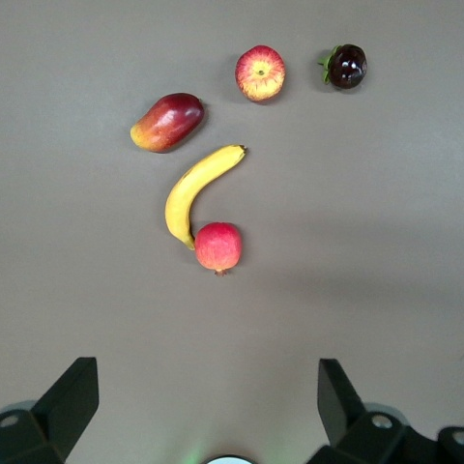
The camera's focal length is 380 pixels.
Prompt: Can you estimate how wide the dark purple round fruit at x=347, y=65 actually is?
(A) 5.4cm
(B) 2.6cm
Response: (A)

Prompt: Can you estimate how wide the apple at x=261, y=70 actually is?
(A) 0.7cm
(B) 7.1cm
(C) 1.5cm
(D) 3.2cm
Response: (B)

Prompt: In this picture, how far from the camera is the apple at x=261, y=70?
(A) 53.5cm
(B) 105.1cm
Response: (A)

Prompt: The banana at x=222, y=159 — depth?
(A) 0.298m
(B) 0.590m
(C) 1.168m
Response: (B)

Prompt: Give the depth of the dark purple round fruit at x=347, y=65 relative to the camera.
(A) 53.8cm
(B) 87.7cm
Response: (A)

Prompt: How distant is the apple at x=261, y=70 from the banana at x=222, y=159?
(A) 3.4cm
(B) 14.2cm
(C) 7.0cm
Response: (B)

